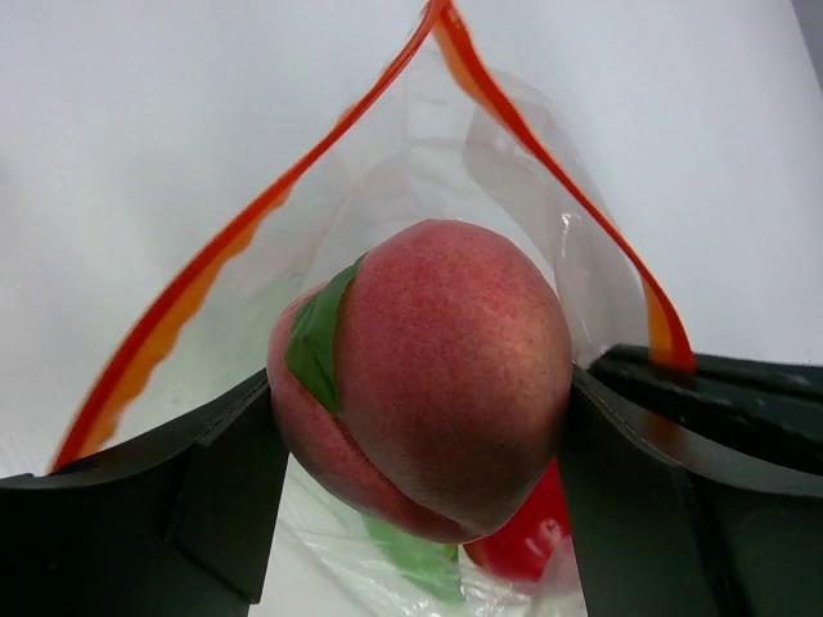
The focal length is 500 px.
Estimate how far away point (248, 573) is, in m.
0.11
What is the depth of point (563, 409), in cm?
11.3
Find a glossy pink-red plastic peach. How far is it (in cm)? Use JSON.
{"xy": [437, 361], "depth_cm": 9.8}
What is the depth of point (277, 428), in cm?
12.4
